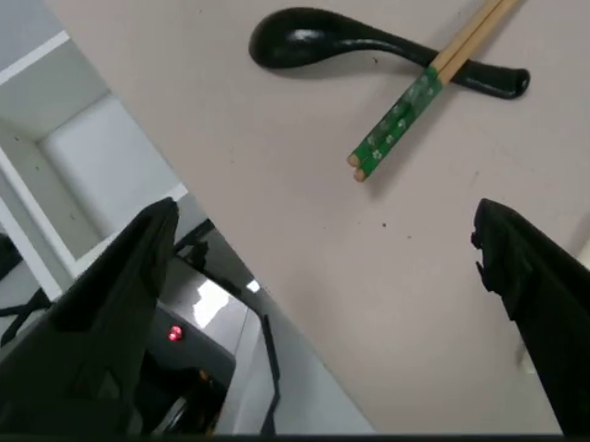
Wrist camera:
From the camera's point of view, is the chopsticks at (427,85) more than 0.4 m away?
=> No.
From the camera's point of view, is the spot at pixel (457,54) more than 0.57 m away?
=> No.
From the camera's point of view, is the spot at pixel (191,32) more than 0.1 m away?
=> Yes.
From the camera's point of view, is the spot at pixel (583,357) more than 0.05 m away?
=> Yes.
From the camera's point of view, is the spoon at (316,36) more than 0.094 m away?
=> Yes.
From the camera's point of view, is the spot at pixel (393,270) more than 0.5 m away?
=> No.
